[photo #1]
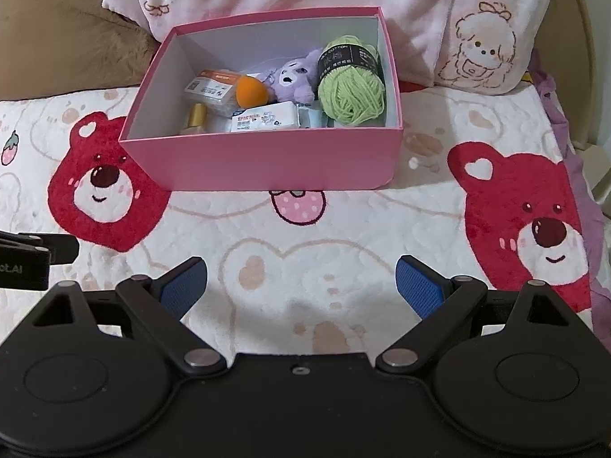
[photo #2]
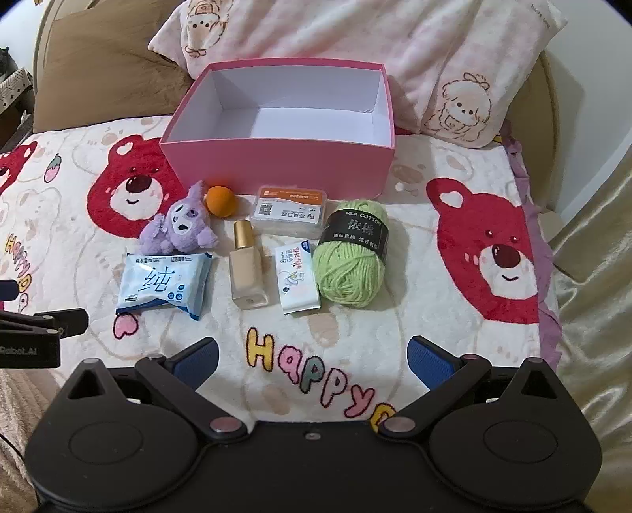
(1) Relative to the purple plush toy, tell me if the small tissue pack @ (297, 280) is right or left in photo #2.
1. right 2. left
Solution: 1.
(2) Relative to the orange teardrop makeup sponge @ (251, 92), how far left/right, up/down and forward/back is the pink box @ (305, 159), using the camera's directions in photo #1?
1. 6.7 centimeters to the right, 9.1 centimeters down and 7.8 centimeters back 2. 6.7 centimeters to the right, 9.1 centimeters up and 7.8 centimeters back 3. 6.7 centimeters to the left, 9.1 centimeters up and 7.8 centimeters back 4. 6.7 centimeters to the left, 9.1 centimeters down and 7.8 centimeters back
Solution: 1.
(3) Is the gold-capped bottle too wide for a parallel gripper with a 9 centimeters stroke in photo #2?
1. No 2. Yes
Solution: 1.
